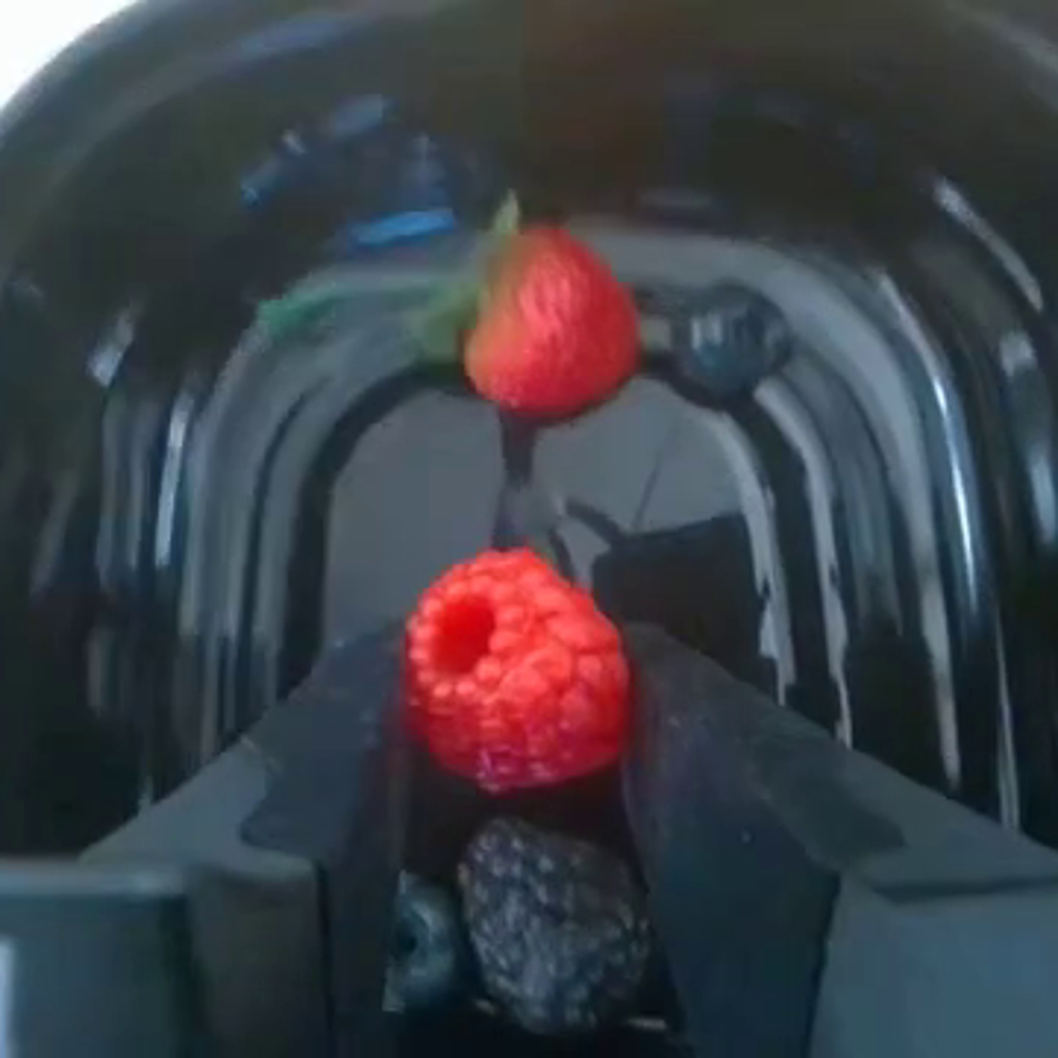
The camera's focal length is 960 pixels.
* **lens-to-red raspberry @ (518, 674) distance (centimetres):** 9.5
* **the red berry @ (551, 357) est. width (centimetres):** 2.2
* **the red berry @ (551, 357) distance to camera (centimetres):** 12.8
